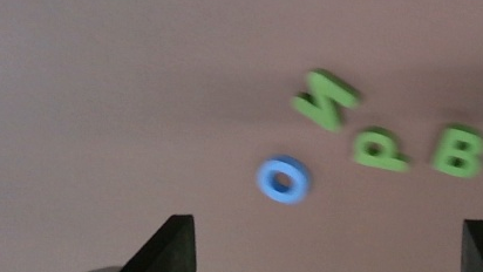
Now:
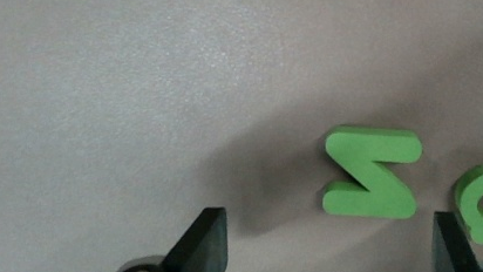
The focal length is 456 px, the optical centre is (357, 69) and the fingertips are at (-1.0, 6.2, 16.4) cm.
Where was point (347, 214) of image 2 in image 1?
[301, 112]
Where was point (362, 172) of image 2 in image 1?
[320, 99]
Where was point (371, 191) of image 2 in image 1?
[320, 109]
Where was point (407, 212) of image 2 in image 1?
[331, 128]
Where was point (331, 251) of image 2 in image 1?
[280, 122]
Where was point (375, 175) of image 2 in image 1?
[325, 103]
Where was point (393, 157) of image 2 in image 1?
[338, 99]
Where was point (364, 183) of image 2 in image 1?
[318, 104]
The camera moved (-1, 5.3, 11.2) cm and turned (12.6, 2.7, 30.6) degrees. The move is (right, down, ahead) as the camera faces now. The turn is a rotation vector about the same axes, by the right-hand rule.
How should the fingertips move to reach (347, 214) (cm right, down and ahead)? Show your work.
Same point in image 1: (301, 112)
Lens distortion: small
Corrected for the turn = (301, 112) rotated by (-12.6, -2.7, -30.6) degrees = (335, 243)
Disparity in y = 243 - 214 = 29 px
Pixels from centre = 243 - 69 = 174 px
Depth = (focal length × move down - pixels from centre × move ahead) / disparity = (456 × 5.3 - 174 × 11.2) / 29 = (2416.8 - 1948.8) / 29 = 468 / 29 = 16.1 cm
Right of the camera = (x - centre x) × depth / focal length = (347 - 357) × 16.1 / 456 = -0.4 cm
Down from the camera = (y - centre y) × depth / focal length = (214 - 69) × 16.1 / 456 = 5.1 cm
From the fingertips = (right, down, depth) - fingertips = (-0.4, 5.1, 16.1) - (-1.0, 6.2, 16.4) = (0.6, -1.1, -0.3) cm
Between the fingers? maybe
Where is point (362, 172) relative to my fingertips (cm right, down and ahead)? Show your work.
Same point in image 1: (320, 99)
Lens distortion: small
Corrected for the turn = (320, 99) rotated by (-12.6, -2.7, -30.6) degrees = (346, 220)
Disparity in y = 220 - 172 = 48 px
Pixels from centre = 220 - 69 = 151 px
Depth = (focal length × move down - pixels from centre × move ahead) / disparity = (456 × 5.3 - 151 × 11.2) / 48 = (2416.8 - 1691.2) / 48 = 725.6 / 48 = 15.1 cm
Right of the camera = (x - centre x) × depth / focal length = (362 - 357) × 15.1 / 456 = 0.2 cm
Down from the camera = (y - centre y) × depth / focal length = (172 - 69) × 15.1 / 456 = 3.4 cm
From the fingertips = (right, down, depth) - fingertips = (0.2, 3.4, 15.1) - (-1.0, 6.2, 16.4) = (1.2, -2.8, -1.3) cm
Between the fingers? no
